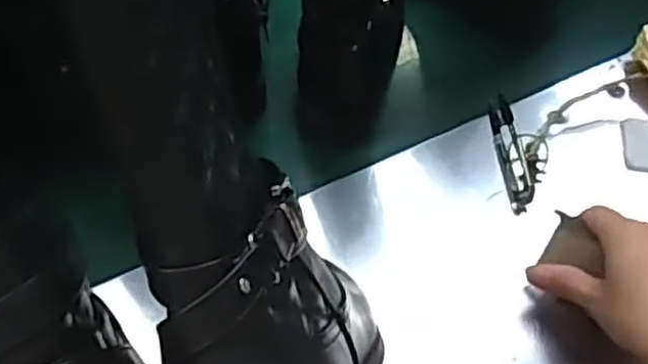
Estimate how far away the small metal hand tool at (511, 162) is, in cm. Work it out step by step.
Edge pixels: (495, 99), (526, 209)
Actual size across the line of sight ≈ 8.6 cm
Apparent size = √((526 − 495)² + (209 − 99)²) = 114 px
Focal length ≈ 720 px
Depth = focal length × actual size / apparent size = 720 × 8.6 / 114 = 54.3 cm
